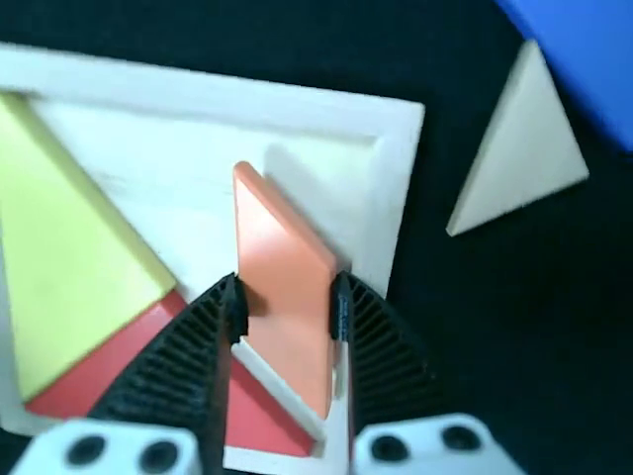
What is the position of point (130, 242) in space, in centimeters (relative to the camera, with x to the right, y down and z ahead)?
(-5.7, 0.4, 14.2)

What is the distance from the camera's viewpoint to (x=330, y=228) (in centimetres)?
13.4

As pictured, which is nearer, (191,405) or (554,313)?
(191,405)

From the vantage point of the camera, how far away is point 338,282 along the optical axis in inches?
4.92

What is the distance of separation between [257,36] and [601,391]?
14.6 cm

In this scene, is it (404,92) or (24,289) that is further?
(24,289)

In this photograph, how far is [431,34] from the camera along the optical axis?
11.3 centimetres

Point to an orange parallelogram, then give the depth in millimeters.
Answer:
[279,233], 123 millimeters

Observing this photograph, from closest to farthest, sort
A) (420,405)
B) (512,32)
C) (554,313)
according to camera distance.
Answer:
(420,405)
(512,32)
(554,313)

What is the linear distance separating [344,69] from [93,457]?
0.329 feet

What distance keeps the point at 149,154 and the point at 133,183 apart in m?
0.01

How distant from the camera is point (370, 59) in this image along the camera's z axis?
0.379ft

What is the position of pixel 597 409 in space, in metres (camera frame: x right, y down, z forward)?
(0.091, 0.056, 0.142)

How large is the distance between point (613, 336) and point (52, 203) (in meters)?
0.17

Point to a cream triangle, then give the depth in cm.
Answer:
(519, 148), 11.5 cm

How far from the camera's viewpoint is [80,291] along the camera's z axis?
0.15 meters

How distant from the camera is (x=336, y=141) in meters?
0.12

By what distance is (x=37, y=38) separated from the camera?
125 mm

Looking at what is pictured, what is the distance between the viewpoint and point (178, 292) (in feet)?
0.49
